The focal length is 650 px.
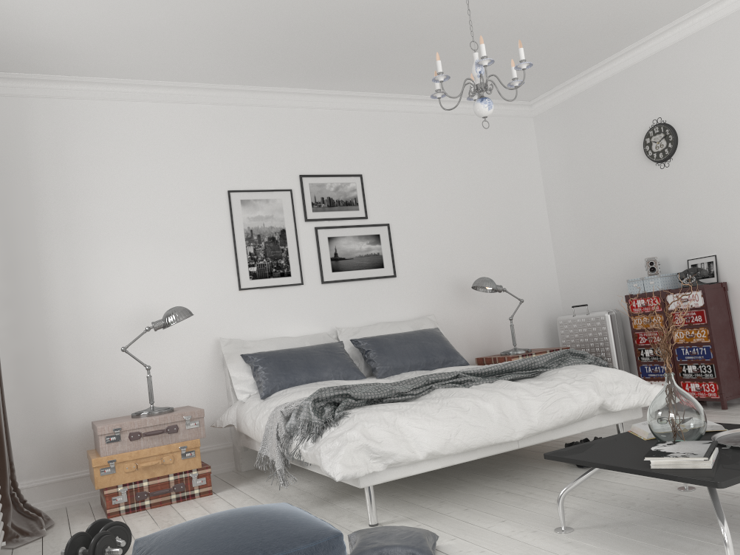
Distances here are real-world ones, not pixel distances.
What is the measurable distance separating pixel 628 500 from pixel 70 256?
3901 millimetres

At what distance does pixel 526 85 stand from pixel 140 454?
4.66 m

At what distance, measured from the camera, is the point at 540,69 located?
584 centimetres

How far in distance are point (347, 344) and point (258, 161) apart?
1.67 meters

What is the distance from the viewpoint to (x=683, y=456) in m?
2.23

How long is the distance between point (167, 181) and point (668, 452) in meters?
4.03

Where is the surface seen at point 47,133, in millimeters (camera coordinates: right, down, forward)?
(-2324, -1036, 4716)

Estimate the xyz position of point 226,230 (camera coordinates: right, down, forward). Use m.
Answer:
(-1.14, -0.37, 5.21)

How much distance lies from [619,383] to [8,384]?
12.9ft

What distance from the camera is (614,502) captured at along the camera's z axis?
2971 millimetres

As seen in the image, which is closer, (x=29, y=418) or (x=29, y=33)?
(x=29, y=33)

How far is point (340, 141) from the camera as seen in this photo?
5.77 m

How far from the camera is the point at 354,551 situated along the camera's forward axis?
2426 millimetres

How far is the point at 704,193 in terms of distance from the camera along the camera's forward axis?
5161mm

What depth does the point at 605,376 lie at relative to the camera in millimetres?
3795

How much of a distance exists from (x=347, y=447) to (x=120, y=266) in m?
2.72

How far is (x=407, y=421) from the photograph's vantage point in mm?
3139

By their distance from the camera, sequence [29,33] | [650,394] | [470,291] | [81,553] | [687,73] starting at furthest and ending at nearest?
1. [470,291]
2. [687,73]
3. [29,33]
4. [650,394]
5. [81,553]

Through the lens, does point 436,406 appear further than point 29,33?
No

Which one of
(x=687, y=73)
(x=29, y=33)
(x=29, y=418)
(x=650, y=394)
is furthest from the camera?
(x=687, y=73)

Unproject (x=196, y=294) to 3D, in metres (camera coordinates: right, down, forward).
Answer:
(-1.34, 0.13, 5.04)

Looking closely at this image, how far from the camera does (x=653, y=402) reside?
8.43 ft

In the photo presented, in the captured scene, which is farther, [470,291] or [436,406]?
[470,291]
